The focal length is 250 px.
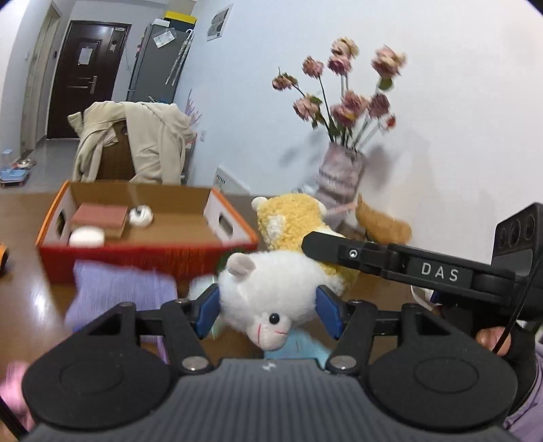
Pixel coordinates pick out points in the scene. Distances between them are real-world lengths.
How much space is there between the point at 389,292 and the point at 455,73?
64.5 centimetres

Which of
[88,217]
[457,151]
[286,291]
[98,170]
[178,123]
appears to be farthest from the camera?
[178,123]

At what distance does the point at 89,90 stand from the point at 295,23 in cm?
396.1

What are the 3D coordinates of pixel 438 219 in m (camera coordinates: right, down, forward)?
(0.464, -0.019, 0.591)

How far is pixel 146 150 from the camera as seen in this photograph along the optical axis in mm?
963

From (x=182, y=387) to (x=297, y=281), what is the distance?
0.108 m

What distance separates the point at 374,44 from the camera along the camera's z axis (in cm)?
68.4

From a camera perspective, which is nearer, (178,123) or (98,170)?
(98,170)

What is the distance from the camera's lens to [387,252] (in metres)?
0.120

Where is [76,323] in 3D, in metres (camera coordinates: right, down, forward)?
(-0.201, 0.099, 0.189)

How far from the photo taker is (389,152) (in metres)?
0.708

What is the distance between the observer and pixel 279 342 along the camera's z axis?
0.455ft

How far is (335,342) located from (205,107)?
76.70 inches

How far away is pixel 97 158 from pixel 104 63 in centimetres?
380.6

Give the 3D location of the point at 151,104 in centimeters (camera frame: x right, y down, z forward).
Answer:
(-53.1, -53.9, 93.8)

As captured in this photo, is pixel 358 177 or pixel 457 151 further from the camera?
pixel 358 177

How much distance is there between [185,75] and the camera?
228.5 centimetres

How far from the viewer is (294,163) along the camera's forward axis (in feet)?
3.472

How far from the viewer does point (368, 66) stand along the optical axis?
2.373 feet

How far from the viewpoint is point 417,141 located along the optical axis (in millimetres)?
628

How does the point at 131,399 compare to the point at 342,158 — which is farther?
the point at 342,158

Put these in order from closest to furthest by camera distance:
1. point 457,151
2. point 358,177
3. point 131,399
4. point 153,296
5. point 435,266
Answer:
point 131,399 → point 435,266 → point 153,296 → point 457,151 → point 358,177

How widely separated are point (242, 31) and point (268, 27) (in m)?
0.334
